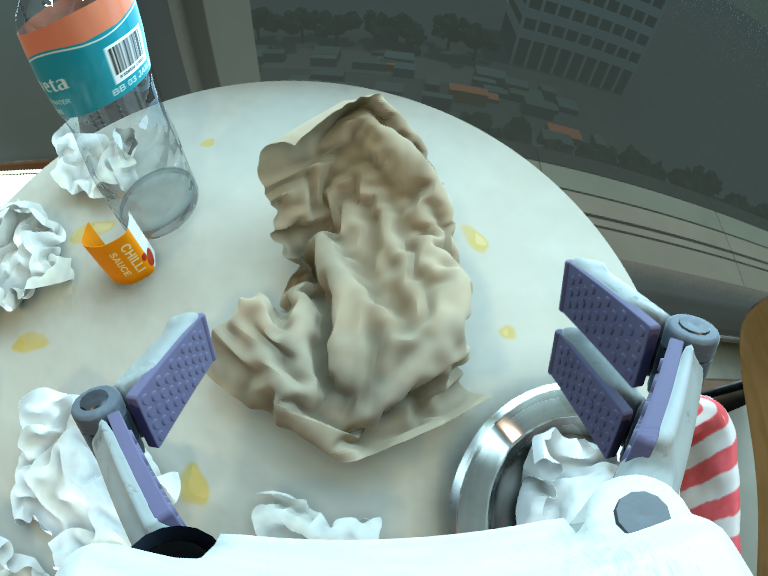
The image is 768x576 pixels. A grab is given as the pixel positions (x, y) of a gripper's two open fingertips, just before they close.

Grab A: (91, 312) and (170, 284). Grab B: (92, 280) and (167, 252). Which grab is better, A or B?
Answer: B

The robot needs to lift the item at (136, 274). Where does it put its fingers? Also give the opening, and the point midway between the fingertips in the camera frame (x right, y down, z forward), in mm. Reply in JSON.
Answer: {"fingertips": [[112, 298], [159, 226]], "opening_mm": 58, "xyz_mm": [-158, -17, 218]}

